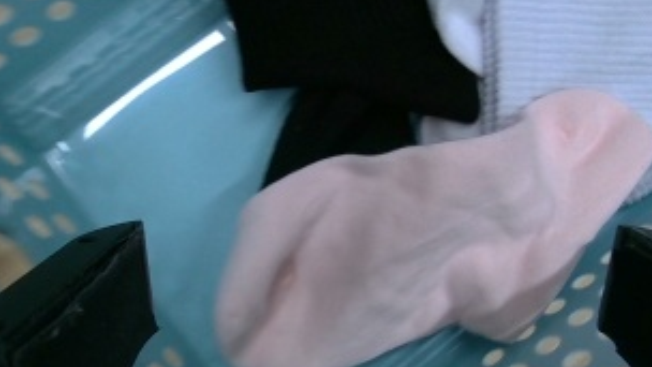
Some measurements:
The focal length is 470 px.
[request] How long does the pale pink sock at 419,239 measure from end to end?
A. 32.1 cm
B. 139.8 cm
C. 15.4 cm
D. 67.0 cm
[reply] C
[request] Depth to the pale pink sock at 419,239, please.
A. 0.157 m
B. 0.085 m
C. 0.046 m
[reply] A
